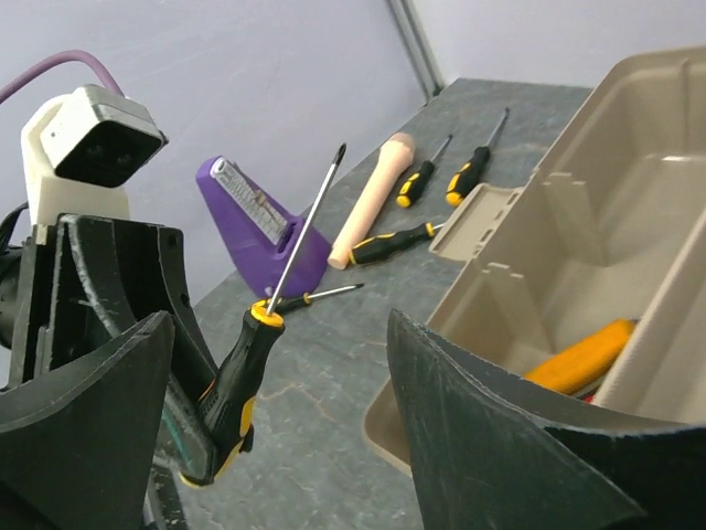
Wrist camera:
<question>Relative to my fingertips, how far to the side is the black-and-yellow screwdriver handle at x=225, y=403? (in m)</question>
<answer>Left 0.023 m.</answer>
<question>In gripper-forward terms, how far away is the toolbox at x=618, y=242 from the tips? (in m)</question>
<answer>0.210 m.</answer>
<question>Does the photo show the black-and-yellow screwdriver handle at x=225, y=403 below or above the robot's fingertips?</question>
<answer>Below.</answer>
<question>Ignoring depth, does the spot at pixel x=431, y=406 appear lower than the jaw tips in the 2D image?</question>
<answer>Yes.</answer>
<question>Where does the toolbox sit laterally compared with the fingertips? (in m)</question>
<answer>Right 0.308 m.</answer>
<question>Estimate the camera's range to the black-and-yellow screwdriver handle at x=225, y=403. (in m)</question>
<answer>0.198 m.</answer>
